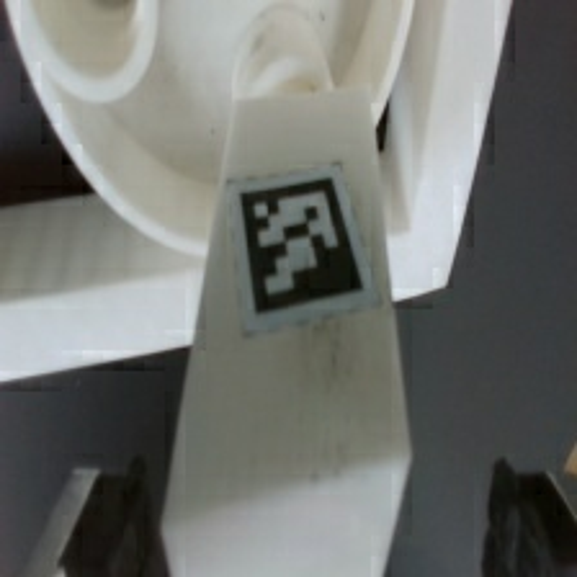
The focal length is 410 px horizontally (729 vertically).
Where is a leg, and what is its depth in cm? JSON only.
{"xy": [297, 387], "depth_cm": 6.3}
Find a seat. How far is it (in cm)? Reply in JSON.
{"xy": [142, 142], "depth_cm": 13.4}
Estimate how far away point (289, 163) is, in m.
0.089
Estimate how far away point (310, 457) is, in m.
0.059
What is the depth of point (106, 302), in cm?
13.5
